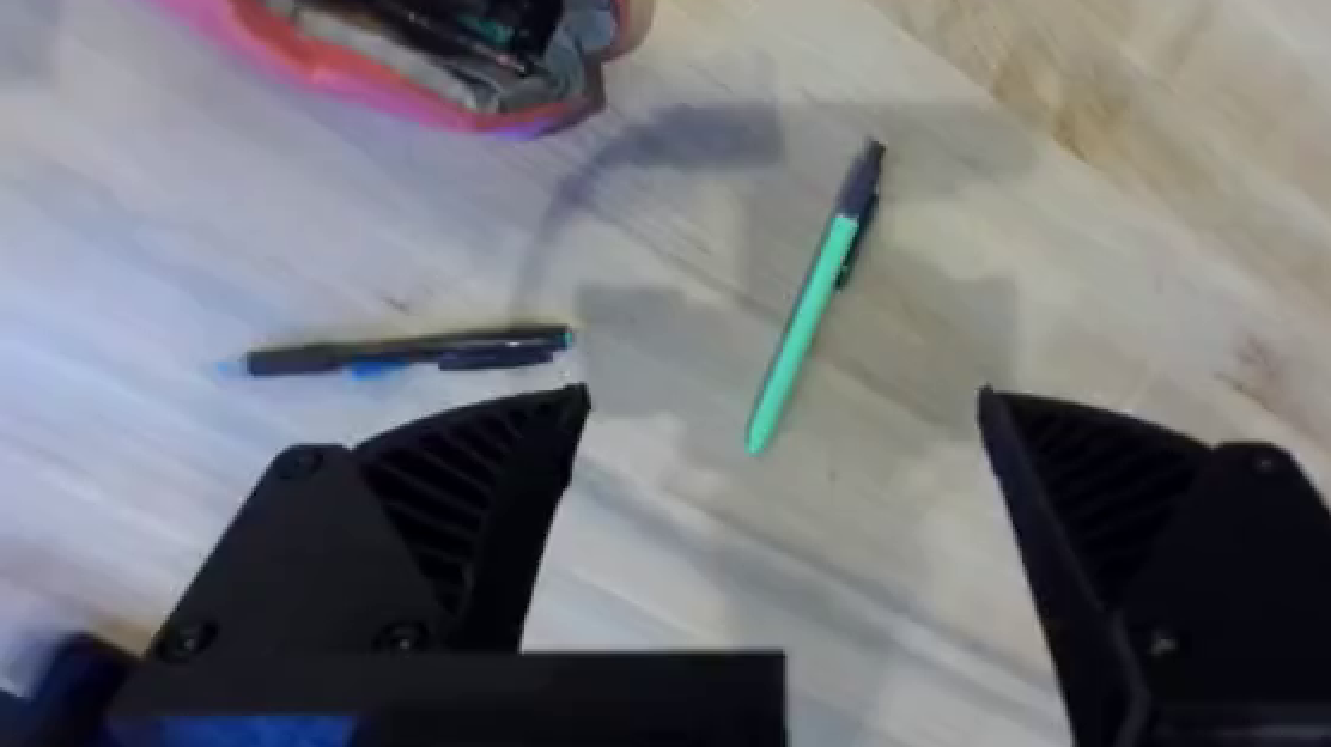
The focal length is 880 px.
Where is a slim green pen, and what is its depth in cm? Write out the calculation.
Location: (807, 307)
Edges: (754, 454), (881, 144)
Size in pixels = √((881 − 754)² + (454 − 144)²) = 335 px
Real size ≈ 14.6 cm
Depth = focal length × real size ÷ size in pixels = 880 × 14.6 ÷ 335 = 38.4 cm
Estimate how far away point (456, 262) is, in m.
0.365
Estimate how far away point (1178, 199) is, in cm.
39.7
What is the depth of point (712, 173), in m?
0.369
